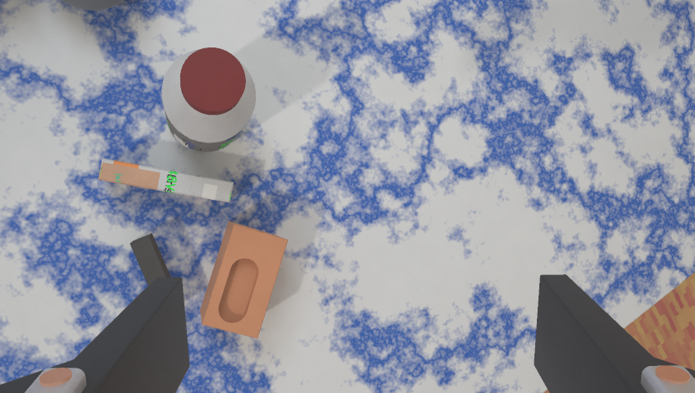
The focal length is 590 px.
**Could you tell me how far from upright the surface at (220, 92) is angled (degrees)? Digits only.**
90

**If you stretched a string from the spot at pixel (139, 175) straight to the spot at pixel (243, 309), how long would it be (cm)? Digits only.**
10.4

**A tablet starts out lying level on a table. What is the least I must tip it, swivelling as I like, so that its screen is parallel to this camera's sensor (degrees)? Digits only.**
15

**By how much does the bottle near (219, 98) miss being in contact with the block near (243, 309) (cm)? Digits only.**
4.8

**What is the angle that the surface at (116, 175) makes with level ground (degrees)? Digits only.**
0

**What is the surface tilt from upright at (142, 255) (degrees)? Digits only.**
90

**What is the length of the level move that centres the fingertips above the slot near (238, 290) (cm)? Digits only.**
2.8

